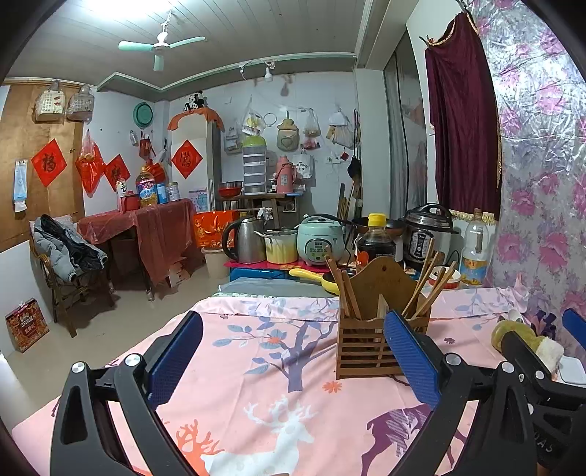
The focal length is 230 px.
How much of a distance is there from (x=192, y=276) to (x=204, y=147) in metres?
1.376

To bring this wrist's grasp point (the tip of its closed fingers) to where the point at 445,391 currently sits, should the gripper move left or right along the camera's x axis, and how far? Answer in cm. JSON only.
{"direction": "right", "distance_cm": 5.0}

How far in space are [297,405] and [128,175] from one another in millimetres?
2902

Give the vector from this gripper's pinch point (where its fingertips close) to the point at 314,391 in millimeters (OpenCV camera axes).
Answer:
(32, 187, 169)

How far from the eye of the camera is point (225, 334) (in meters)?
0.464

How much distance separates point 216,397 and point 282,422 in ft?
0.360

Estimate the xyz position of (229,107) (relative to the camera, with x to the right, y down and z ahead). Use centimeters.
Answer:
(-79.5, -173.2, 226.8)

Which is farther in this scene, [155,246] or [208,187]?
[208,187]

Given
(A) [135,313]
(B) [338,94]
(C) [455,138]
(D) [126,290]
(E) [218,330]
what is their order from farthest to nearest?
(B) [338,94], (D) [126,290], (A) [135,313], (C) [455,138], (E) [218,330]

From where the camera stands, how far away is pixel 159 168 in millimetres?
2395

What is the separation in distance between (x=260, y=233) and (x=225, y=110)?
2.155 meters

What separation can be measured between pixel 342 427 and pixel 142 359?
0.922ft

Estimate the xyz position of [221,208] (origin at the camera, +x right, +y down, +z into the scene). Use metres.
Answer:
(-0.833, -0.470, 2.455)

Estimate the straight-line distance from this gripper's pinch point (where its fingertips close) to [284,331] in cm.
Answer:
38.7

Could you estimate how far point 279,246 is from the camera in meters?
1.035

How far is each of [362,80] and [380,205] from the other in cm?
140.2

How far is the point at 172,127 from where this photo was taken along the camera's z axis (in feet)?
6.885

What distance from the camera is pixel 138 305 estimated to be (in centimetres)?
151.7

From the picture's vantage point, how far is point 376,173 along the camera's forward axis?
212.0 centimetres

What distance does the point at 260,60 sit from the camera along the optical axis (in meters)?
1.668

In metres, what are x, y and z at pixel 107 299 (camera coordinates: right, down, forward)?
(-1.721, 0.464, 1.507)

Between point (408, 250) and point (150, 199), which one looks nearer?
point (408, 250)

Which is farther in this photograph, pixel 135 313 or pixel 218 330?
pixel 135 313

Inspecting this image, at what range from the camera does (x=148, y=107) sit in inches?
82.60

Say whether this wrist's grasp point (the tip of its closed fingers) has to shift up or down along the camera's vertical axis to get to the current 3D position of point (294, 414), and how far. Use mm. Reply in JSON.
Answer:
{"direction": "down", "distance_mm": 196}

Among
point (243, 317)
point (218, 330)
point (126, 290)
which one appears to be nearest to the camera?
point (218, 330)

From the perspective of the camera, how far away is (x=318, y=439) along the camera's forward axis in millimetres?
208
